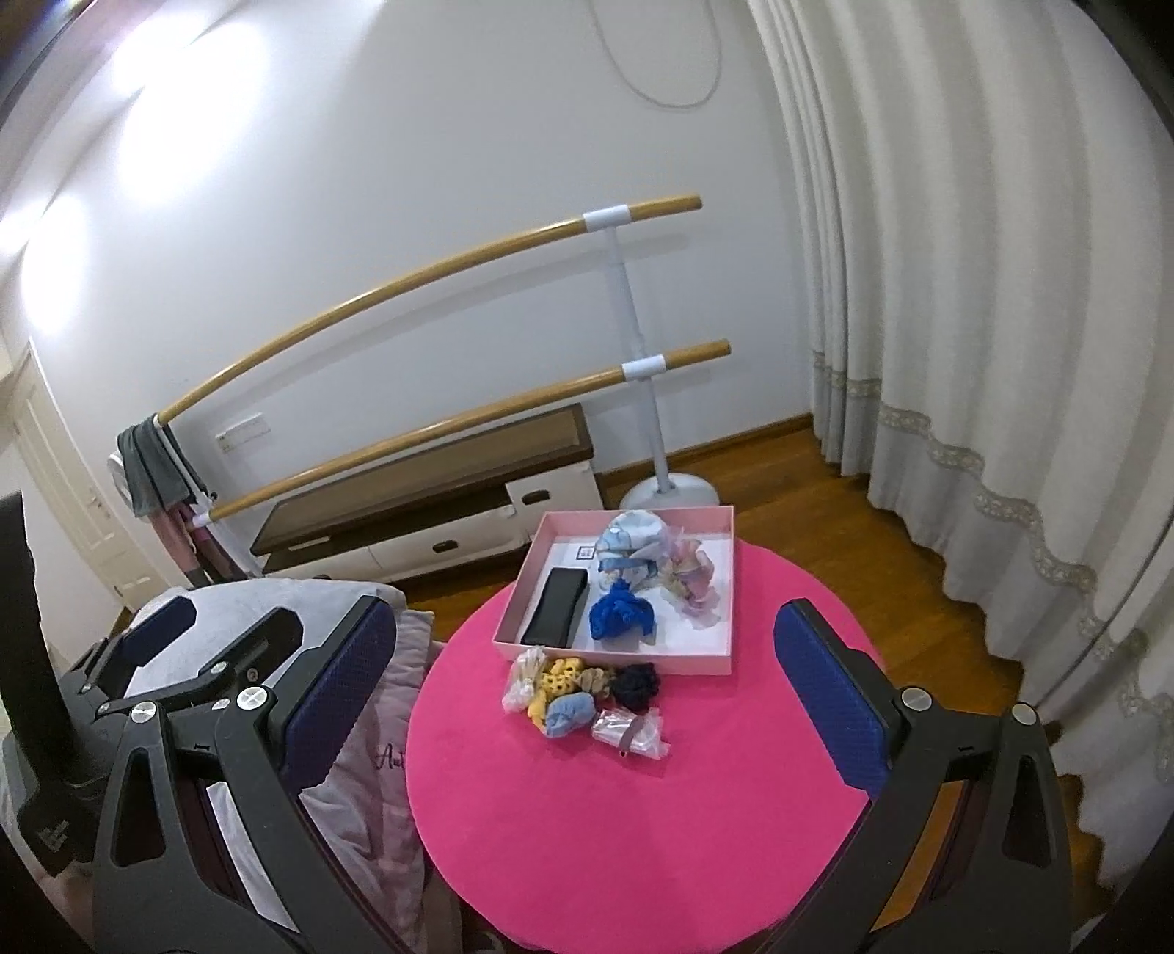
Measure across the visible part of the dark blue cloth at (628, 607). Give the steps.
True size ≈ 7.4 cm
Edge pixels: (589, 611), (651, 605)
Size in the image = √((651 − 589)² + (611 − 605)²) = 62 px
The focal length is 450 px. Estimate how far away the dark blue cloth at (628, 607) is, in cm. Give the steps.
Depth = focal length × true size / size in the image = 450 × 7.4 / 62 = 53.7 cm
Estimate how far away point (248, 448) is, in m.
1.577
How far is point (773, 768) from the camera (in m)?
0.348
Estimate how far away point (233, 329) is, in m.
1.278
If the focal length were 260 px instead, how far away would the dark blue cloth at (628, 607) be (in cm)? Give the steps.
Depth = focal length × true size / size in the image = 260 × 7.4 / 62 = 31.0 cm
